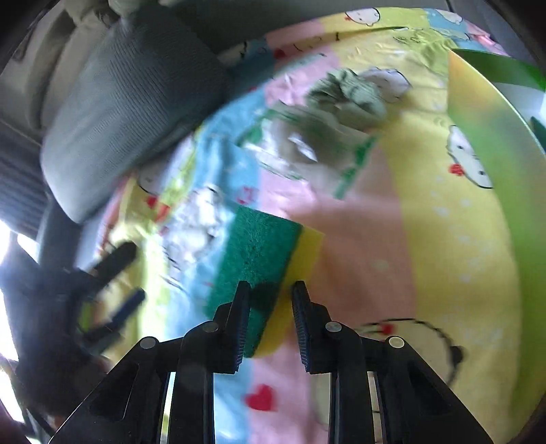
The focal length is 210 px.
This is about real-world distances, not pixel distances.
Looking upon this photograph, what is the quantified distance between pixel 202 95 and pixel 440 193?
0.35 metres

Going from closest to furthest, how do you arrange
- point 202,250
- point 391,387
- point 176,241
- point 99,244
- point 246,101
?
point 391,387 → point 202,250 → point 176,241 → point 246,101 → point 99,244

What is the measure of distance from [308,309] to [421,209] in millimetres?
105

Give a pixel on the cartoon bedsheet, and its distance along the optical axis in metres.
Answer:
(426, 239), 0.112 metres

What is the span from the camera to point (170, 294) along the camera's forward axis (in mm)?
215

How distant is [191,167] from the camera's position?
0.28m

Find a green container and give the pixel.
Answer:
(485, 102)

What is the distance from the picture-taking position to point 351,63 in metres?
0.21

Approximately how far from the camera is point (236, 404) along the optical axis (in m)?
0.13

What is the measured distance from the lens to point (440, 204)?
11.2cm

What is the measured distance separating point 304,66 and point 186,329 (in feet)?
1.25

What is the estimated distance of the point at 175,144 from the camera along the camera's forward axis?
1.242 feet

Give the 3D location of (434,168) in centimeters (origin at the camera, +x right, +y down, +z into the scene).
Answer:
(12.4, -4.9, 11.9)

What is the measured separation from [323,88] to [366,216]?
5.26 inches

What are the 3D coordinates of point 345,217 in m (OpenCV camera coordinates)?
(0.054, -0.012, 0.147)

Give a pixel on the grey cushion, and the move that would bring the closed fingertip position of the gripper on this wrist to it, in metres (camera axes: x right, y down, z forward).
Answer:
(129,112), offset (-0.242, -0.241, 0.124)

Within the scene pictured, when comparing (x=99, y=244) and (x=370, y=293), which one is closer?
(x=370, y=293)

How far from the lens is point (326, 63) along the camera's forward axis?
228 mm

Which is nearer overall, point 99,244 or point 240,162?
point 240,162

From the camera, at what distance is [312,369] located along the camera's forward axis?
0.209ft
